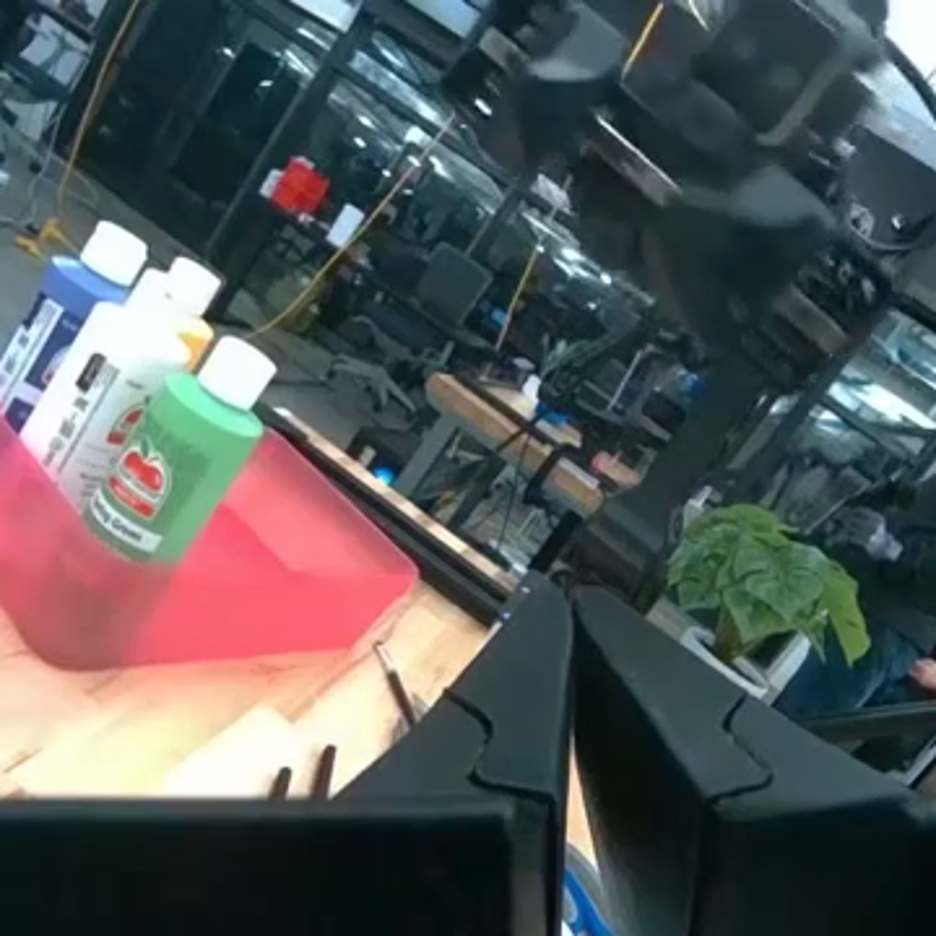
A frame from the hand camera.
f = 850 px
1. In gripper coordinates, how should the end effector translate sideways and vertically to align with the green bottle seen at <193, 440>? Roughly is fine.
The sideways and vertical offset from the gripper's axis to the green bottle seen at <193, 440> is 15cm to the left and 6cm down.
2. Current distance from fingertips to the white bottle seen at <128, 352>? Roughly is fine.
The separation between the fingertips and the white bottle seen at <128, 352> measures 35cm.
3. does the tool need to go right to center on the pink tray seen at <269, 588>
No.
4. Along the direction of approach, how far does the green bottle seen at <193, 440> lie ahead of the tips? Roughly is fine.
In the pointing direction, the distance still to close between the jaws and the green bottle seen at <193, 440> is 25cm.
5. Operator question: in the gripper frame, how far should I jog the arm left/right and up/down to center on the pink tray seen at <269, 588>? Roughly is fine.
The in-plane displacement from the gripper axis to the pink tray seen at <269, 588> amounts to 14cm to the left and 16cm down.
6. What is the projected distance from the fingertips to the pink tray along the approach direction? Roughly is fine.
Moving straight along its axis, the tool tip reaches the level of the pink tray after 31cm.
